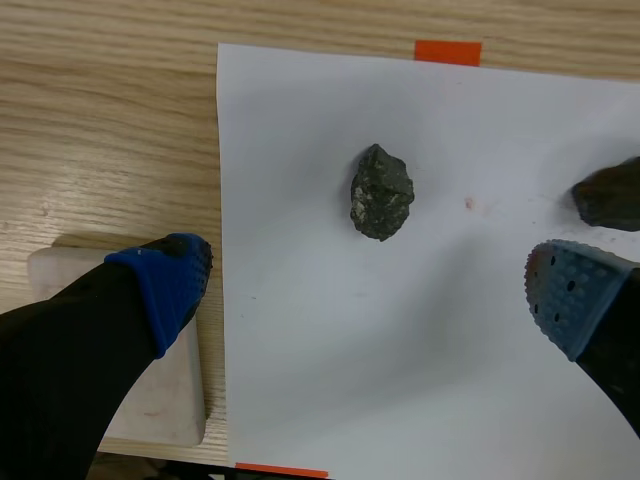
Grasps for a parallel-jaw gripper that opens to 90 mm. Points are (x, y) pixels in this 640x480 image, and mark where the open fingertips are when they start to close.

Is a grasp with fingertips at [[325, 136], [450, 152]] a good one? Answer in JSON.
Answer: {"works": false, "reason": "slips"}

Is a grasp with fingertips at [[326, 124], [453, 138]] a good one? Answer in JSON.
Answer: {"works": false, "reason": "slips"}

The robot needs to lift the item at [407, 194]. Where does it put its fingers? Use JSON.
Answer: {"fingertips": [[321, 181], [440, 194]]}

